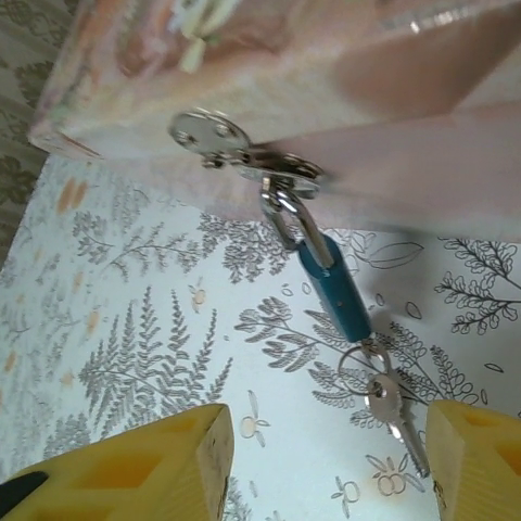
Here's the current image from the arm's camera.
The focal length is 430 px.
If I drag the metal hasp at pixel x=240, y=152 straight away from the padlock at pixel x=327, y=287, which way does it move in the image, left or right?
Left.

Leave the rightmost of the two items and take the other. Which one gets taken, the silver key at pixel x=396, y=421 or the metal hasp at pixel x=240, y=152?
The metal hasp.

